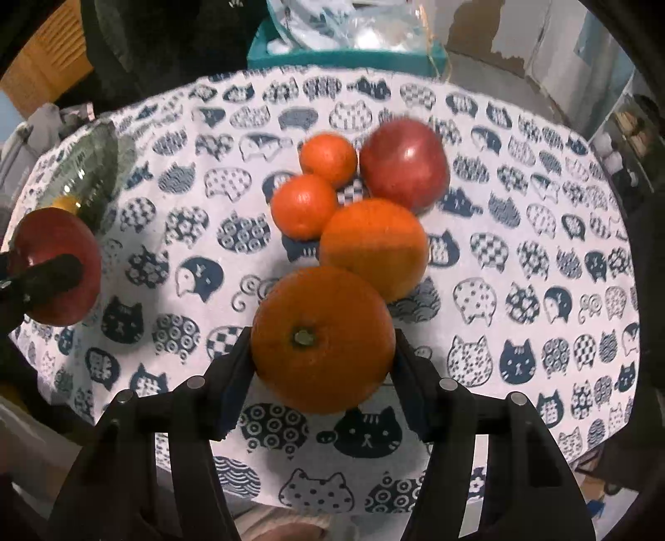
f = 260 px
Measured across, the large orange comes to 5.5 centimeters.
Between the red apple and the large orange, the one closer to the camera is the large orange.
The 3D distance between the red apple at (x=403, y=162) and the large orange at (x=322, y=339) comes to 11.6 centimeters.
